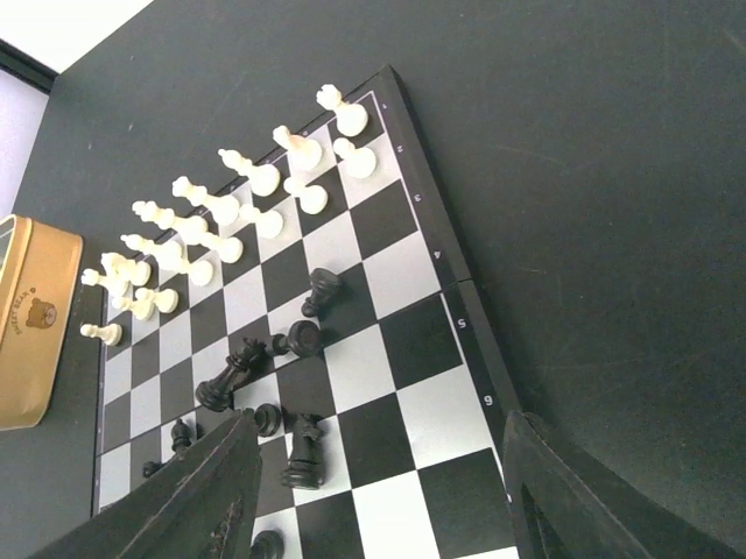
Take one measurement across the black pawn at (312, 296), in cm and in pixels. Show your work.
Real size ≈ 2.4 cm
Edge pixels: (301, 310), (331, 273)
Size in the image = √((331 − 301)² + (310 − 273)²) = 48 px
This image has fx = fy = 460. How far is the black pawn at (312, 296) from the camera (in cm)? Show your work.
Distance = focal length × real size ÷ size in the image = 460 × 2.4 ÷ 48 = 23.0 cm
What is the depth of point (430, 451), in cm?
17.5
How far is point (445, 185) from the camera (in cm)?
22.4
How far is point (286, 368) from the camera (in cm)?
22.6
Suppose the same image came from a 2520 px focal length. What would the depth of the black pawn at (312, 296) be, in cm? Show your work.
Distance = focal length × real size ÷ size in the image = 2520 × 2.4 ÷ 48 = 126.0 cm
